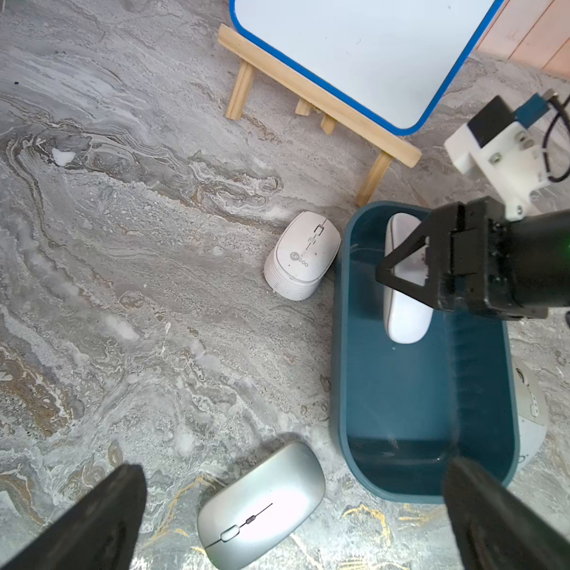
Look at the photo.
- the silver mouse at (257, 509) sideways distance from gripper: left 32 mm
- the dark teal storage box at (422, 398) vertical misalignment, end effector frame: down 153 mm
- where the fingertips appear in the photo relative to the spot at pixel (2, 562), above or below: above
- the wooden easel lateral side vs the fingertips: left
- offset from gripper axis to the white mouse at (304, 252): right 8 mm, down 23 mm
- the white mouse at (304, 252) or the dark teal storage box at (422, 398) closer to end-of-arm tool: the white mouse
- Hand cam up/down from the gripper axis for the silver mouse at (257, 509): down
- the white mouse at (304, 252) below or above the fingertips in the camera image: above
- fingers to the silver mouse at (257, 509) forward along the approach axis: 93 mm
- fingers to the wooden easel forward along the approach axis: 298 mm
